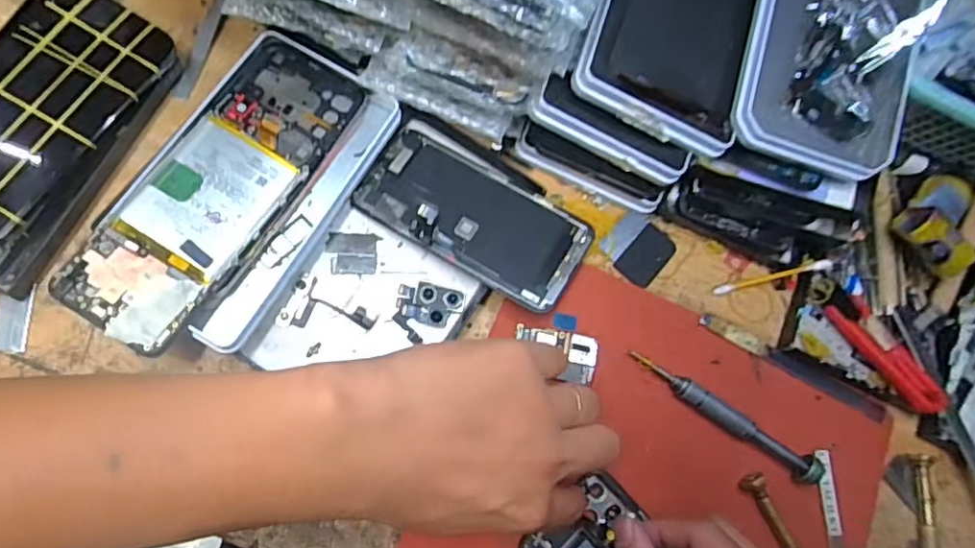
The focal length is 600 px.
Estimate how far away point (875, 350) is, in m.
0.38
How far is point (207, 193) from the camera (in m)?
0.34
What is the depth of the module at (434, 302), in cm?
36.1
